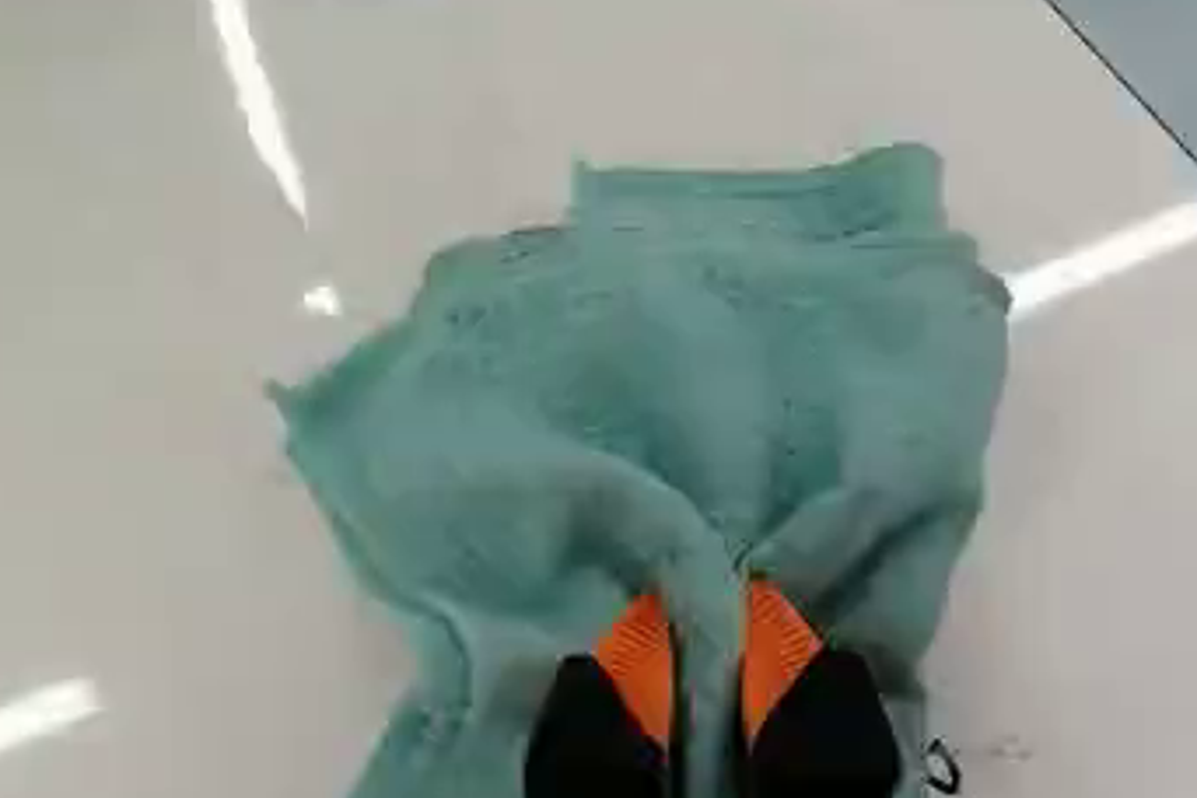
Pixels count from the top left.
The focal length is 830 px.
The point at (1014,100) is 0 mm above the table.
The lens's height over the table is 213 mm.
